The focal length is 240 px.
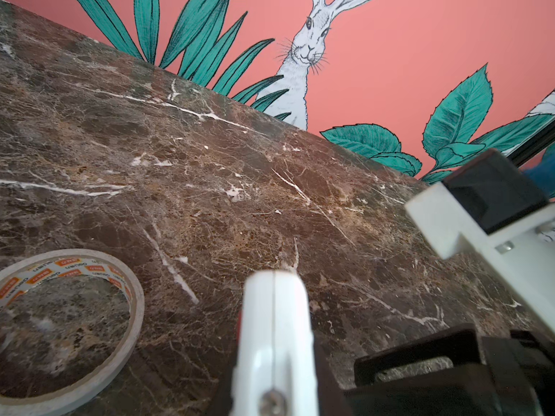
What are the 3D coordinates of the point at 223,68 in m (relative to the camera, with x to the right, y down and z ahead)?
(-0.106, -0.257, 0.470)

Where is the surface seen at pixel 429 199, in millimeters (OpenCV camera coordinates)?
(75, -4, 120)

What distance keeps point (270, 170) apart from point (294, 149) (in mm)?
100

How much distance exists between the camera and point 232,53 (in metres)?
0.455

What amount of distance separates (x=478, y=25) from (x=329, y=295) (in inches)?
22.57

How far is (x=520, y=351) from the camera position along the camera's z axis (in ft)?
0.351

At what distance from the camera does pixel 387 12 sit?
44.0cm

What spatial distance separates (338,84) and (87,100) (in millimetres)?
447

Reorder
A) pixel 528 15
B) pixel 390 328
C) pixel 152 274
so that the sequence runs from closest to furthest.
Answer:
pixel 152 274 < pixel 390 328 < pixel 528 15

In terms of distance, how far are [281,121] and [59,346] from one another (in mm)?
465

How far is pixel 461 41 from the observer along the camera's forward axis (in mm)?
487

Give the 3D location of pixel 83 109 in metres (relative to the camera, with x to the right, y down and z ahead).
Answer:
(-0.233, -0.111, 0.287)

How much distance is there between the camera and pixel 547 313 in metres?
0.088

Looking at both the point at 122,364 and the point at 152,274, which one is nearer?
the point at 122,364

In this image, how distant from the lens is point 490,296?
1.489 ft

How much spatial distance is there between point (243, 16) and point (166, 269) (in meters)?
0.419

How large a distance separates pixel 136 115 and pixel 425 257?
50.6 cm

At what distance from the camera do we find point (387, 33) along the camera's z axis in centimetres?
46.2

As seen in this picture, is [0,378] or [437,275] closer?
[0,378]

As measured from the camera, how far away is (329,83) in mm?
514

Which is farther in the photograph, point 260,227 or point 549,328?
point 260,227

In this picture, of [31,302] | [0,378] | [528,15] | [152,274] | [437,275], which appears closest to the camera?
[0,378]

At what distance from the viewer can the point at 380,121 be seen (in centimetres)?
58.8
